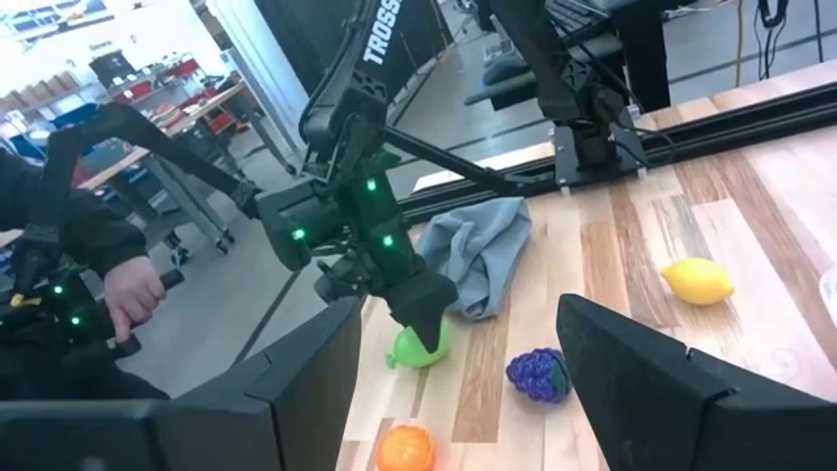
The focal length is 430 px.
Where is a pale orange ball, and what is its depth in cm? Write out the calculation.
Pixel: (406, 446)
Edge pixels: (378, 448), (433, 448)
Span in pixels = 433 - 378 = 55 px
Physical span ≈ 5.1 cm
Depth = focal length × physical span / span in pixels = 430 × 5.1 / 55 = 39.9 cm
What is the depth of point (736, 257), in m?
0.437
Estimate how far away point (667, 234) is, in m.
0.502
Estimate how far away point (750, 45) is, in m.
1.338
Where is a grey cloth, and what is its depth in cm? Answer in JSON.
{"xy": [472, 241], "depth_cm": 55.2}
